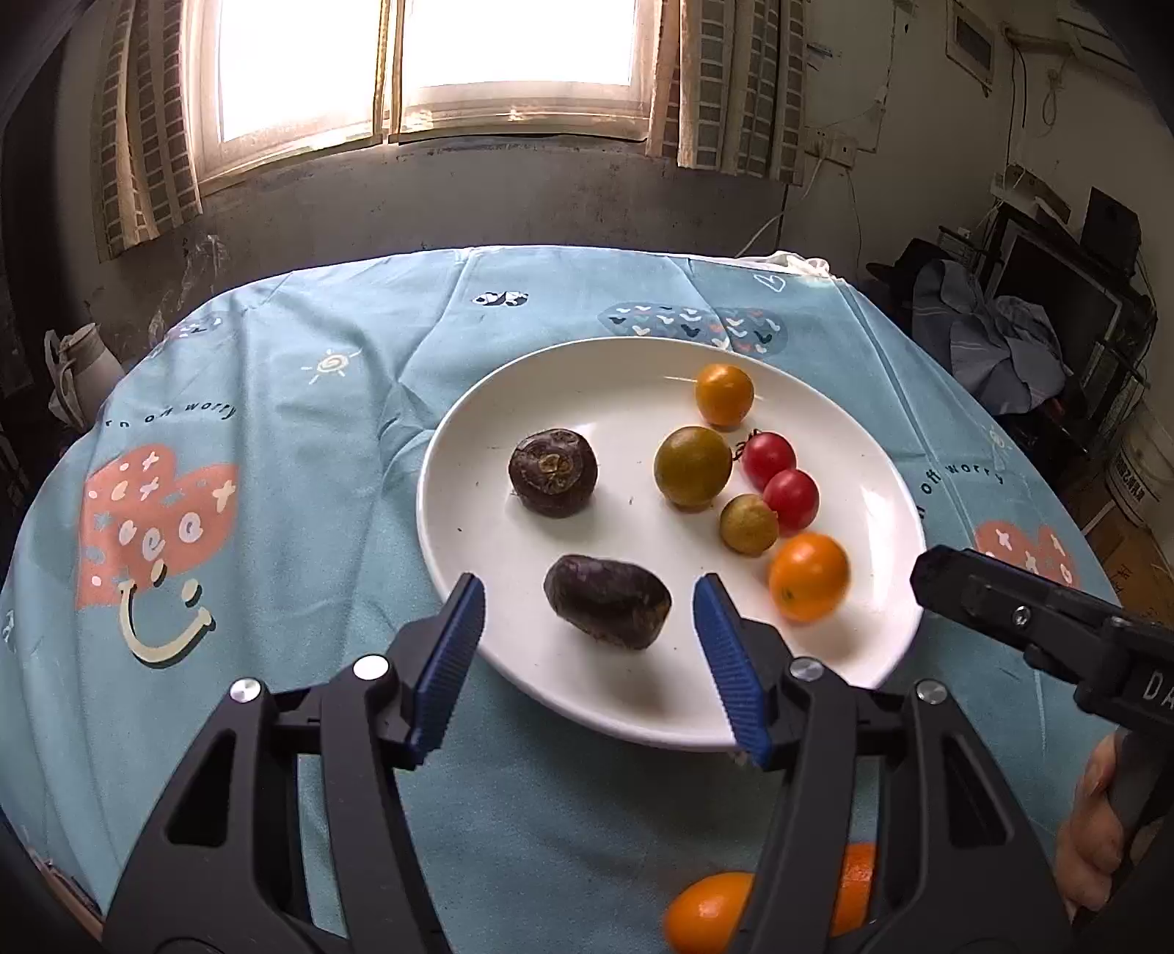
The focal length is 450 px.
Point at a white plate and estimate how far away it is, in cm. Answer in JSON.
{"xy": [866, 660], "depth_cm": 14.5}
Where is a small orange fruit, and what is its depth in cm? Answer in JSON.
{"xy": [723, 394], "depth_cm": 26.1}
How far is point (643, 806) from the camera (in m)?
0.127
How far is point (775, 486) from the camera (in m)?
0.209
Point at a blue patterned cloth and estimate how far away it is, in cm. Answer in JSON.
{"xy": [293, 382], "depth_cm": 26.8}
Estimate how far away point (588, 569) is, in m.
0.149
